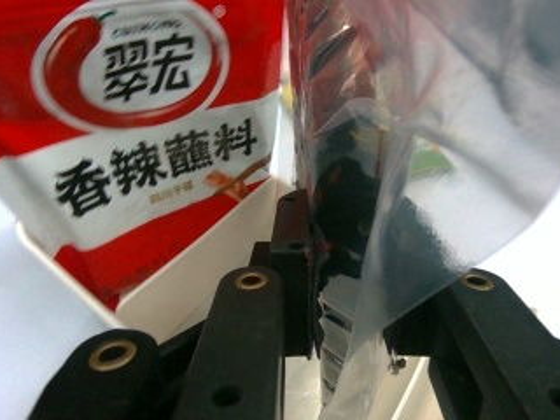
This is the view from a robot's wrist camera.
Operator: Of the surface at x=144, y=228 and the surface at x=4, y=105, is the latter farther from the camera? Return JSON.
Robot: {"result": false}
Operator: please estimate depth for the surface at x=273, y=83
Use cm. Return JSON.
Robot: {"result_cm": 21.7}
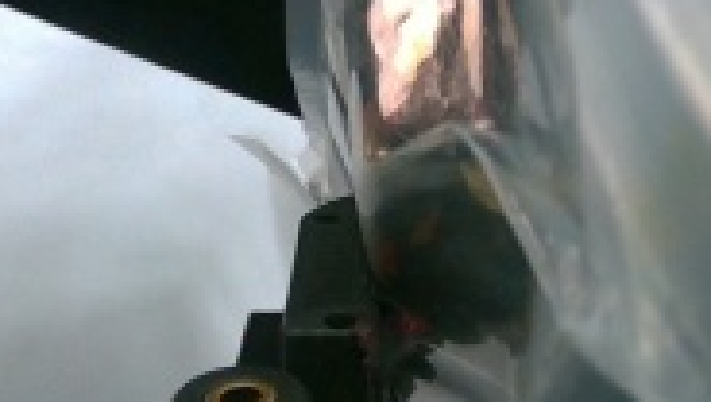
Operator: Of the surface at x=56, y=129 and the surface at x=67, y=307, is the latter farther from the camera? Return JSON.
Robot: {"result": false}
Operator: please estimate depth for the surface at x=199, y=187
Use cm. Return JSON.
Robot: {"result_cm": 40.0}
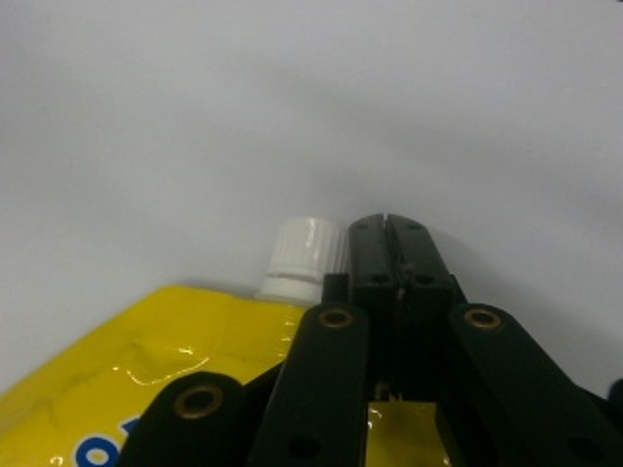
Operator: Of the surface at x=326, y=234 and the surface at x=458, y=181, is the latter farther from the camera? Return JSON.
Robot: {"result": true}
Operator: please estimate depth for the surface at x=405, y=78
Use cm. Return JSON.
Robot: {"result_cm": 13.7}
